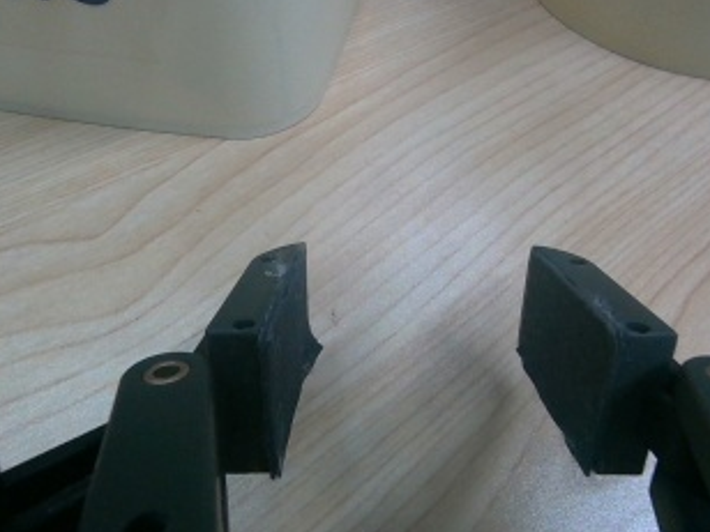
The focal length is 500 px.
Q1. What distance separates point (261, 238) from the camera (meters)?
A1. 0.134 m

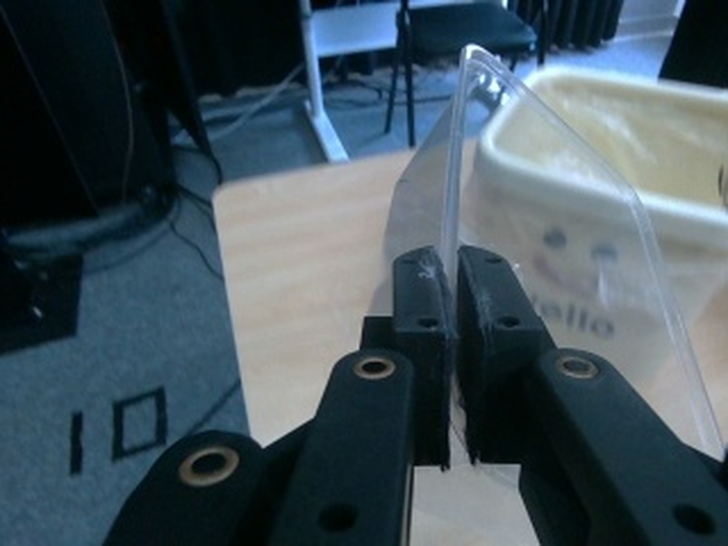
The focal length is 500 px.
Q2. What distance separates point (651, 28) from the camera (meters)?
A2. 2.438 m

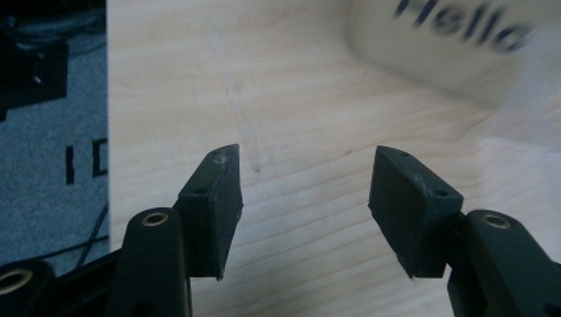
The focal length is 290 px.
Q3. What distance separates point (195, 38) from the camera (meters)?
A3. 0.223 m

